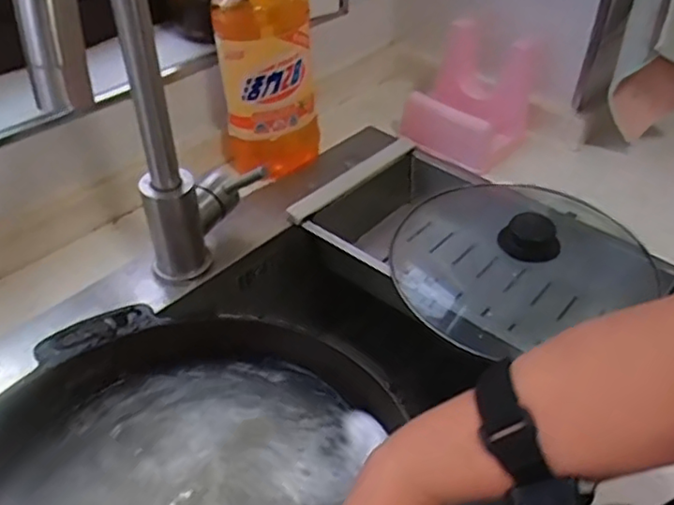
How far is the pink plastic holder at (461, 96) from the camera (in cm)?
77.6
